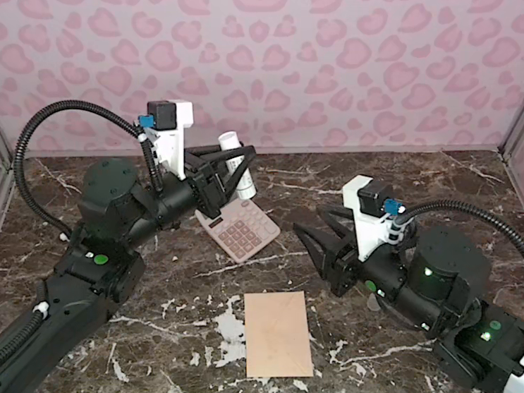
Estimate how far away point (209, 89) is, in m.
1.141
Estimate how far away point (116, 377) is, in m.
0.894
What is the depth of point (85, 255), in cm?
59.2
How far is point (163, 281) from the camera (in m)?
1.012
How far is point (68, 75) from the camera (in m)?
1.108
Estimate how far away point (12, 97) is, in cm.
115.2
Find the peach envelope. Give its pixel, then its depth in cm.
(278, 343), 92.9 cm
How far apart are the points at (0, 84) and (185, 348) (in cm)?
68.2
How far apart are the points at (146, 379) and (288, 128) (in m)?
0.639
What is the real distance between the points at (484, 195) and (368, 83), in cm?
35.4
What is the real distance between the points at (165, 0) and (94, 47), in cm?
18.4
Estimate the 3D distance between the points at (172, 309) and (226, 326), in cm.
10.5
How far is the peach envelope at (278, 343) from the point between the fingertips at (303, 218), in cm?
33.3
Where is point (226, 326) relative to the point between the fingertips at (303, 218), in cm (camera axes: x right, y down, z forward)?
-10.2, 20.7, 26.9
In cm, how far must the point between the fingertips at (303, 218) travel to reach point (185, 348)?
37.8
